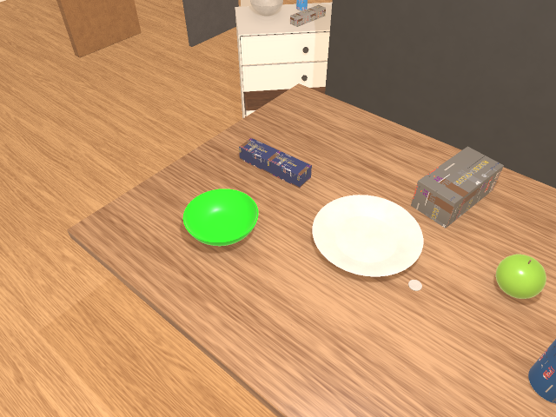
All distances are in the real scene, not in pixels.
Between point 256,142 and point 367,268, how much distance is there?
0.432m

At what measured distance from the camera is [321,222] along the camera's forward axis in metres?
0.945

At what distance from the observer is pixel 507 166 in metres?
1.276

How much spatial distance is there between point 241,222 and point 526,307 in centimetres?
57.0

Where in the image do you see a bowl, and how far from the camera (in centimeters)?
(221,216), 97.6 centimeters

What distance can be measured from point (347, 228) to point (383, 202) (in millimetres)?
108

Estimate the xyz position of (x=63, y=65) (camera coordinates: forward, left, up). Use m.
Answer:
(3.242, 1.552, 1.036)

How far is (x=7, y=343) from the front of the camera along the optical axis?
1.682 metres

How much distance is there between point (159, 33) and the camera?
3.626 m

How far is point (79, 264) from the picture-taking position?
194.8 cm

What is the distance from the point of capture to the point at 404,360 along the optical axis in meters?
0.743

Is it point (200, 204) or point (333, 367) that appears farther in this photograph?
point (200, 204)

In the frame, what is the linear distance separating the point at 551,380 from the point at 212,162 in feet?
2.680

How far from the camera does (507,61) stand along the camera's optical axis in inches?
44.15

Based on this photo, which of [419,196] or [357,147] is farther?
[357,147]

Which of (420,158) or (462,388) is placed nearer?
(462,388)

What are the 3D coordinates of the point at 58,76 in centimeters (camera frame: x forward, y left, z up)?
(313.3, 153.6, 92.8)

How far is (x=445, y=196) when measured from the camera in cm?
91.5
